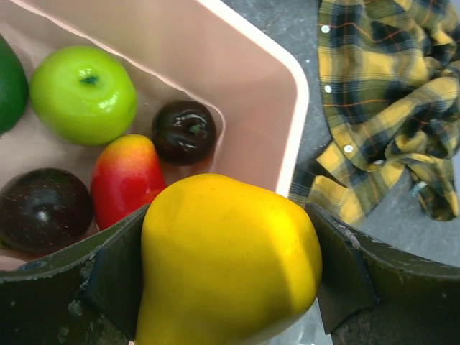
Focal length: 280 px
If every pixel's x is replaced by image width minus x, does the yellow fruit at <232, 265> then sit to the right or left of the red fruit at <128, 180>?
Left
If the photo were mistakenly rotated 180 degrees and then flipped left-to-right, which side of centre would the red fruit at <128, 180> be on, right or left?
Left
Applying a synthetic depth-of-field filter focused right near the lens, which would lose less detail, the red fruit at <128, 180> or the yellow fruit at <232, 265>?
The yellow fruit
